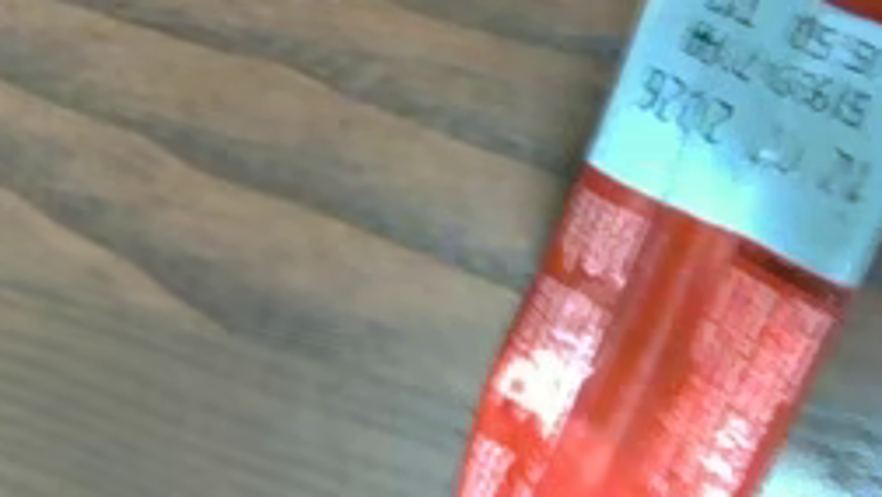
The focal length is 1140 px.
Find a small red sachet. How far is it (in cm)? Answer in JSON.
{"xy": [824, 15], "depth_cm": 11.1}
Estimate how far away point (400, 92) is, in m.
0.14
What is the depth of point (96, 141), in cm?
15.8
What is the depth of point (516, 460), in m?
0.13
